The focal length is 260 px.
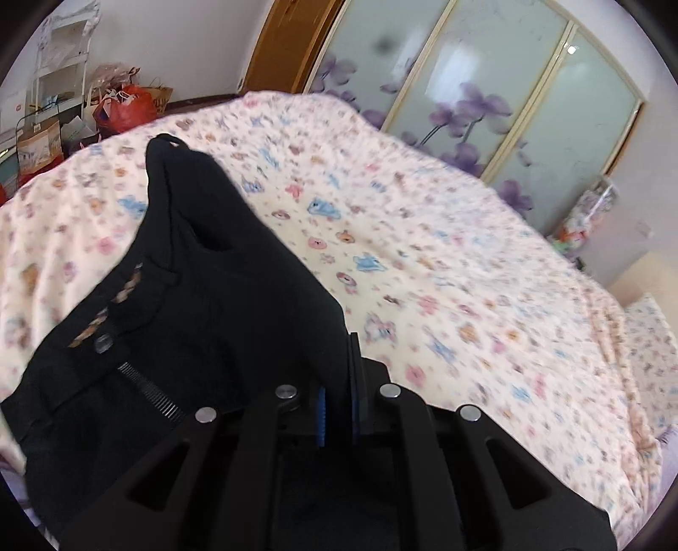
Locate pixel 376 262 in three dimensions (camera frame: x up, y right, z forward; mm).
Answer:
(21, 54, 366)

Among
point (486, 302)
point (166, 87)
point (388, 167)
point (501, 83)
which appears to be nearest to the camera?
point (486, 302)

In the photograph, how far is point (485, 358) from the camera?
322 millimetres

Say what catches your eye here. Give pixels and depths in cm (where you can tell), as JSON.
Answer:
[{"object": "black pants", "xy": [203, 305]}, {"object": "wardrobe", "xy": [488, 84], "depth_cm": 122.6}]

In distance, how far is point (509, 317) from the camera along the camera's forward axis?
0.409 m

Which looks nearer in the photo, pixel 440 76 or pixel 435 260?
pixel 435 260

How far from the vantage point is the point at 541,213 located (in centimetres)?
159.8

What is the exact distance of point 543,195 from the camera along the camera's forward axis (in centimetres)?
151.1

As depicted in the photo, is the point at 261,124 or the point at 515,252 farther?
the point at 515,252

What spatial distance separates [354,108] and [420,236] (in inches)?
68.64

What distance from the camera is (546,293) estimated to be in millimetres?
588

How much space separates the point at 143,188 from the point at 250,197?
0.163 metres

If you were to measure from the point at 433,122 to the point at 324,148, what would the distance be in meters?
1.505

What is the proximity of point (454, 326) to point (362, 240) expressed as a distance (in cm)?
18.6

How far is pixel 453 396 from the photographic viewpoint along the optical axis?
0.862 ft

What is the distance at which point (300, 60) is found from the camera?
5.009 ft

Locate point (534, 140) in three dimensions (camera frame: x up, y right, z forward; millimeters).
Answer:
(1008, 1451, 1313)

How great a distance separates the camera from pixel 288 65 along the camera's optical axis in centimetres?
166.3
